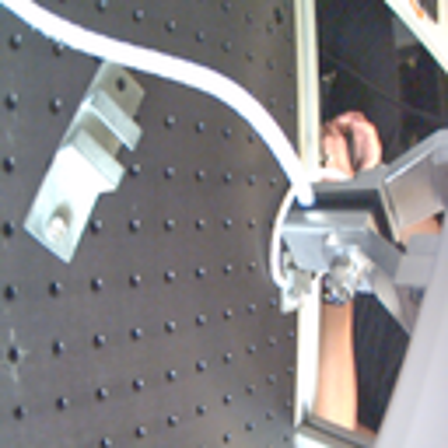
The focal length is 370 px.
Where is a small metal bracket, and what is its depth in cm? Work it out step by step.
Location: (85, 166)
Edge pixels: (59, 148), (122, 179)
Apparent span = sqrt((122 - 59)^2 + (179 - 148)^2) = 70 px
True span: about 3.5 cm
Distance from the camera = focal length * true span / apparent span = 370 * 3.5 / 70 = 18.5 cm
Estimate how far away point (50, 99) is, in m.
0.181
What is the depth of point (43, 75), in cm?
17.8
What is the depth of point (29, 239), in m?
0.176
